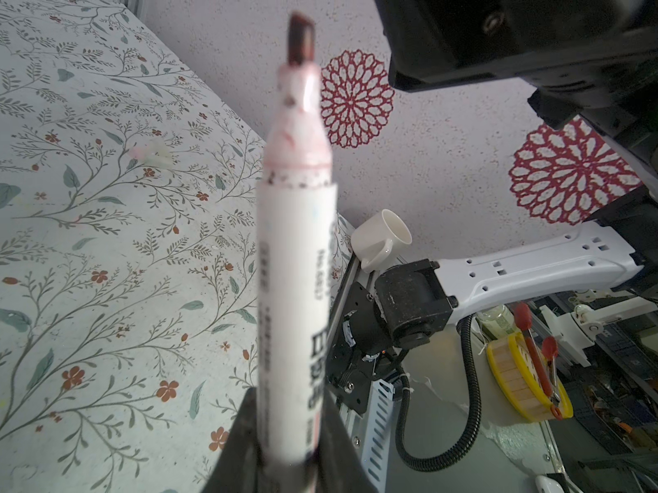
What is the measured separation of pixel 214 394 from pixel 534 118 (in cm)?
61.9

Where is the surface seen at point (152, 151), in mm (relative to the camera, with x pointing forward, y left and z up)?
(371, 259, 130)

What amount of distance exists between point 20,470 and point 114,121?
1.256 ft

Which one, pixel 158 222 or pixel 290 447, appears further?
pixel 158 222

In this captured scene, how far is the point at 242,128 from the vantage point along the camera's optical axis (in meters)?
0.57

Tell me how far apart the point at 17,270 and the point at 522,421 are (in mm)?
847

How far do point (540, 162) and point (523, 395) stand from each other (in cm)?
42.3

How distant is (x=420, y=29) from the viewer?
0.276ft

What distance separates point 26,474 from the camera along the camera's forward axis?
156mm

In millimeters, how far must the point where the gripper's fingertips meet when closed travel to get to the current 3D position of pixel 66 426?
212

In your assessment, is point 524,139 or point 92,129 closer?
point 92,129

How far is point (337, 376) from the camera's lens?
36.2 cm

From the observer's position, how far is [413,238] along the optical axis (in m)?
0.67

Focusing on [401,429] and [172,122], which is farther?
[172,122]

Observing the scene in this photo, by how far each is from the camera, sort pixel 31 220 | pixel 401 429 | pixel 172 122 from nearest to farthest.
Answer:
pixel 31 220 < pixel 401 429 < pixel 172 122

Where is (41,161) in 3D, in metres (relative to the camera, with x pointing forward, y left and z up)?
(0.261, 0.316, 0.088)

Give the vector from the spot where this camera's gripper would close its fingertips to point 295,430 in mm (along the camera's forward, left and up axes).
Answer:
(-29, -6, 10)

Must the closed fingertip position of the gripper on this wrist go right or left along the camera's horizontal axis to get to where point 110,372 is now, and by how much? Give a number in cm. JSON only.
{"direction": "left", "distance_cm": 17.1}

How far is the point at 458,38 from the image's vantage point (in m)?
0.09

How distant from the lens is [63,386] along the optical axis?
0.19m

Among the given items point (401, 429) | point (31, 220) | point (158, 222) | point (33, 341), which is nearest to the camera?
point (33, 341)

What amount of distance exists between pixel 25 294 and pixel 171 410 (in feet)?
0.51

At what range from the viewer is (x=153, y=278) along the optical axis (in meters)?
0.28

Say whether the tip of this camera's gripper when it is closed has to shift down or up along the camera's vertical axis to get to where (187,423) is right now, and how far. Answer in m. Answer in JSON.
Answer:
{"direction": "down", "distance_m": 0.099}

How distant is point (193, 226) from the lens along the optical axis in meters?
0.35

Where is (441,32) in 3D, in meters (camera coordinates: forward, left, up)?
(0.083, -0.031, 0.057)

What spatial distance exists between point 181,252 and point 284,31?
484 millimetres
